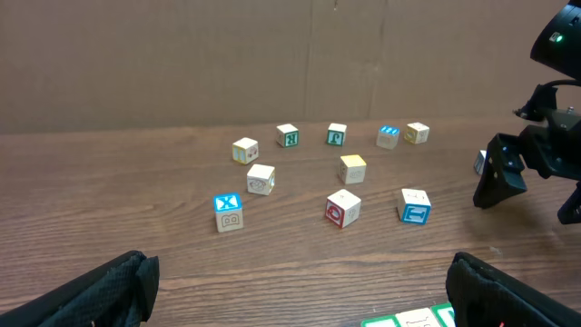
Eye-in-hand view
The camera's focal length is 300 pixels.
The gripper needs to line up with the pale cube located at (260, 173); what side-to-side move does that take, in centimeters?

left 4.1

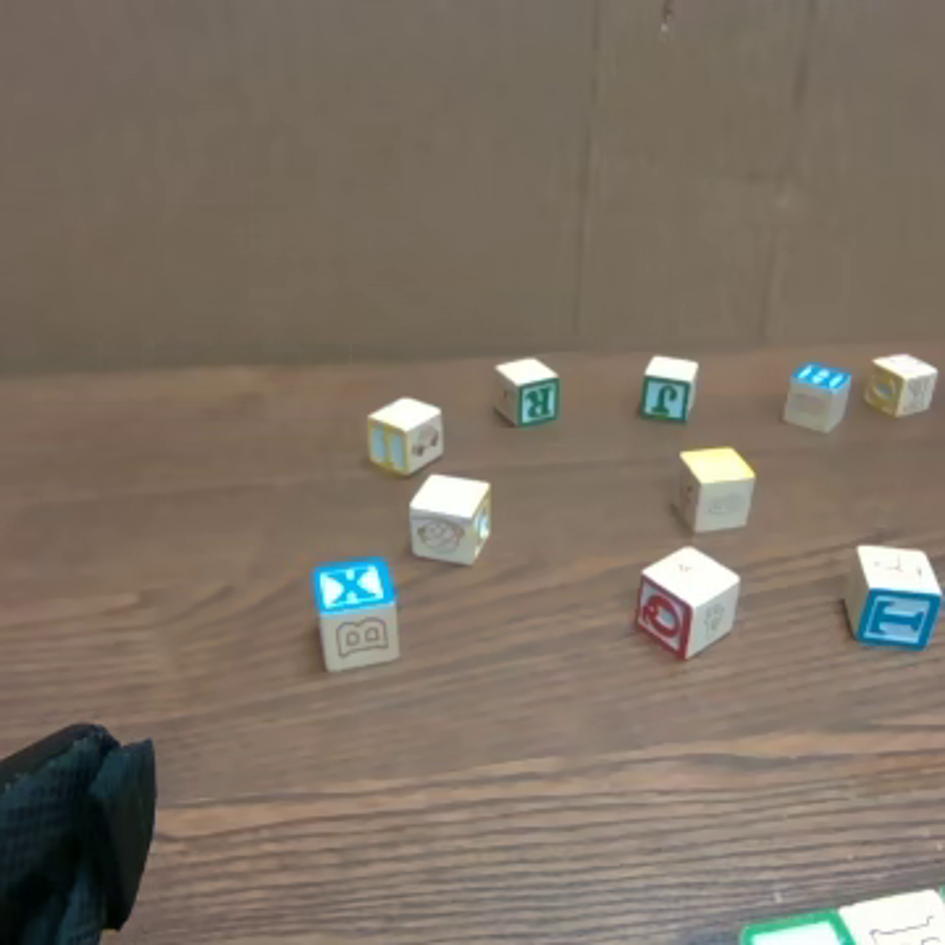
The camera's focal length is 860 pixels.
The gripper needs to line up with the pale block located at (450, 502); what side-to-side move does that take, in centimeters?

left 4.1

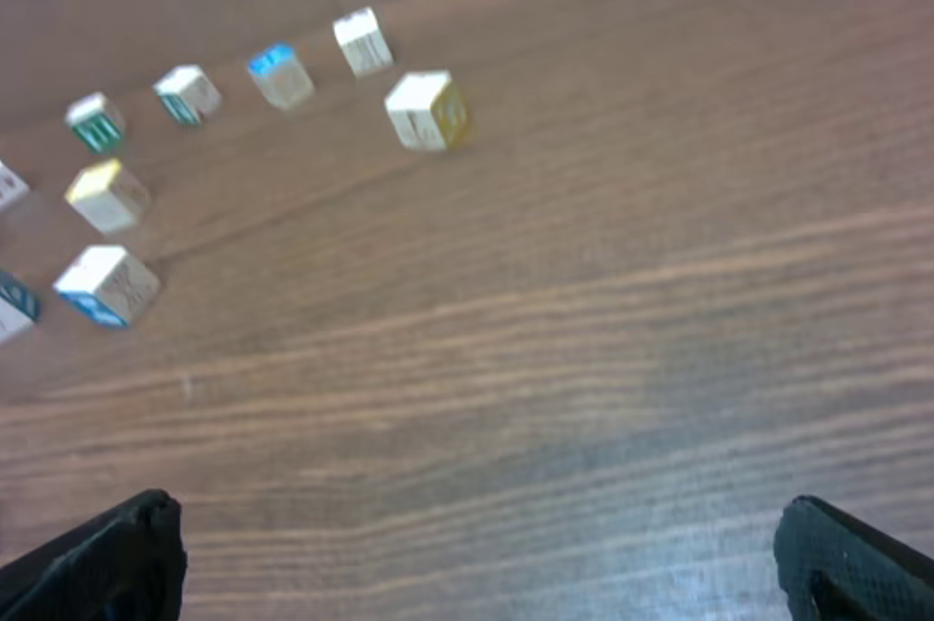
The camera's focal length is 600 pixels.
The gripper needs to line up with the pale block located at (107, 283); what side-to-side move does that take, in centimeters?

left 20.0

